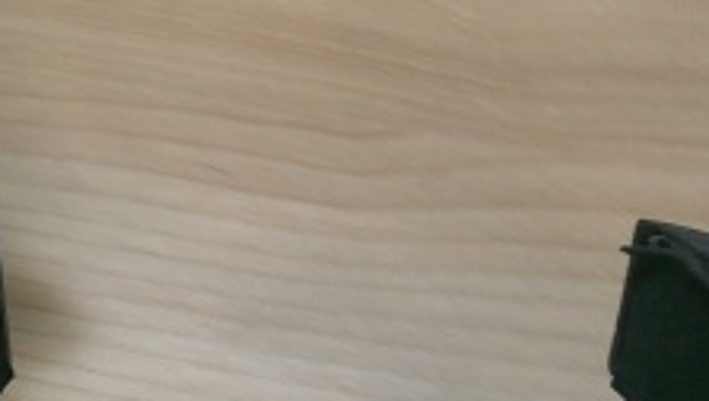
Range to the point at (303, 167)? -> Approximately 159 mm.
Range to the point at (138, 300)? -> Approximately 142 mm.
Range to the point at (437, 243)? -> Approximately 153 mm.
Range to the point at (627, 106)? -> Approximately 172 mm.
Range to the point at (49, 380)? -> Approximately 133 mm.
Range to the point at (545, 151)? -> Approximately 166 mm.
